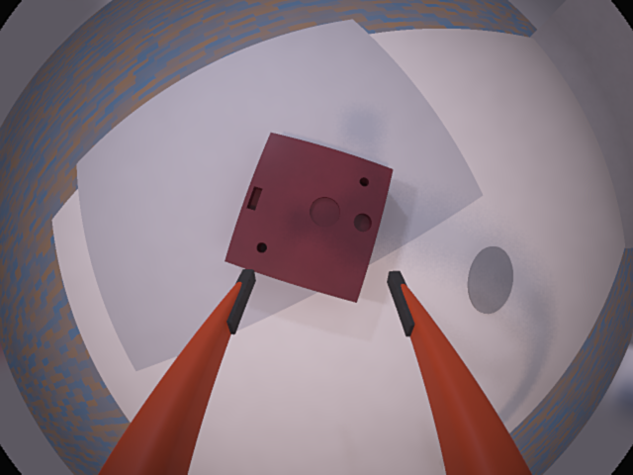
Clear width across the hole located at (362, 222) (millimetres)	19 mm
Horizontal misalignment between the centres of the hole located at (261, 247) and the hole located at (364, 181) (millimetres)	124 mm
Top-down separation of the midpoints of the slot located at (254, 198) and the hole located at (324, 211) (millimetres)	73 mm
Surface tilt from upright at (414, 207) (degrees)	90 deg
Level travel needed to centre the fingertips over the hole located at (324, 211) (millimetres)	55 mm
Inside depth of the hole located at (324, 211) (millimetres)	3 mm
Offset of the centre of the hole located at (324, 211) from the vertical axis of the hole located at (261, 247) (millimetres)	72 mm
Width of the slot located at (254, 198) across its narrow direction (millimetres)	10 mm
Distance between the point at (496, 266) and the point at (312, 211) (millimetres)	288 mm
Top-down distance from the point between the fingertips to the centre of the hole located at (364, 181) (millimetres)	101 mm
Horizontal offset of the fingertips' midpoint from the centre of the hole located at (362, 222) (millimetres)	65 mm
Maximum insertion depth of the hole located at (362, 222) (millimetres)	9 mm
